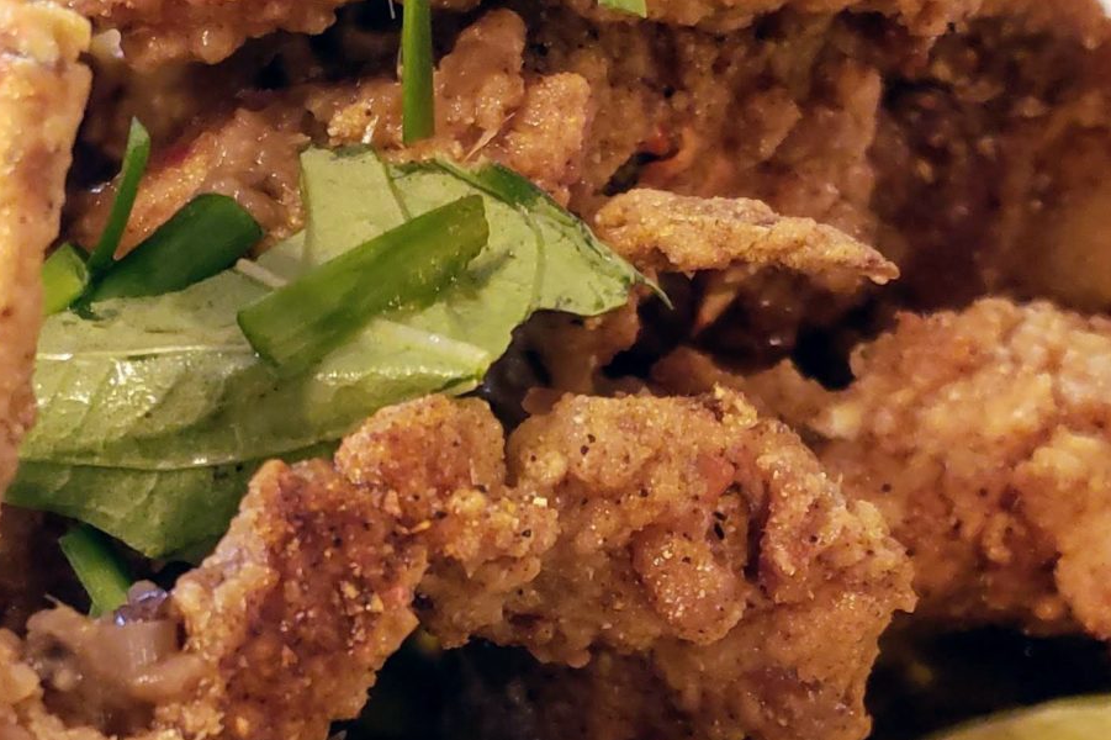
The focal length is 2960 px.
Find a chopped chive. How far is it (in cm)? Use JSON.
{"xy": [416, 11], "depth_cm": 23.0}
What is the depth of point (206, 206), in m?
0.225
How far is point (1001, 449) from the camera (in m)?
0.250
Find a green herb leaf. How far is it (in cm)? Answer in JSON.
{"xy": [226, 408], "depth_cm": 21.9}
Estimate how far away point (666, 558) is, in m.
0.217
